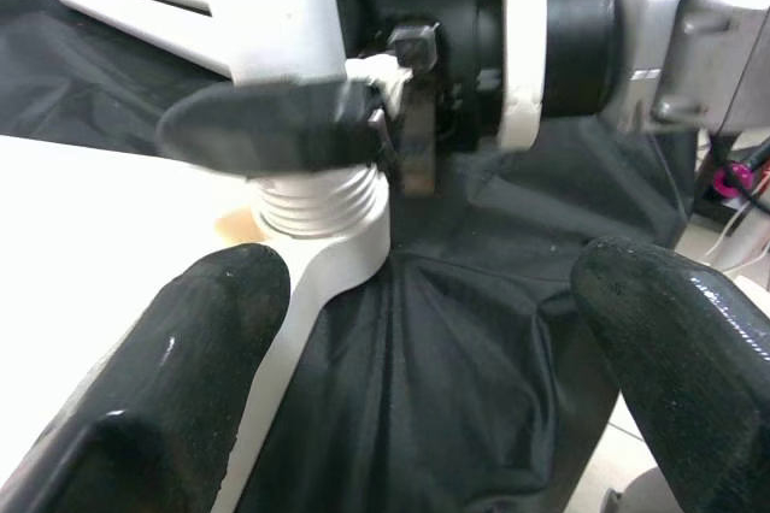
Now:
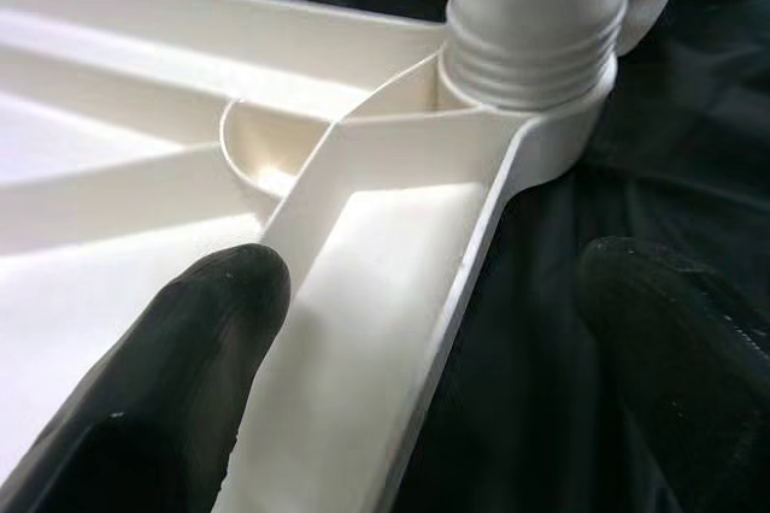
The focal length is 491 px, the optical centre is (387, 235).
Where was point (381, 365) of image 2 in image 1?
hidden
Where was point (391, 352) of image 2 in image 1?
hidden
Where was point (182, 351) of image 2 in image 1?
on the gripper
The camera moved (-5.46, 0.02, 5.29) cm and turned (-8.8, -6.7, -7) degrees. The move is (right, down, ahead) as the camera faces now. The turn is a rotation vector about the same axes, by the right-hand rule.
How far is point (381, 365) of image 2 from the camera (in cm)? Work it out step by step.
Match in image 1: hidden, so can't triangulate
Depth by eye ≈ 13.8 cm
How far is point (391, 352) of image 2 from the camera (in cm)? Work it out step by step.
Match in image 1: hidden, so can't triangulate
Depth by eye ≈ 14.0 cm
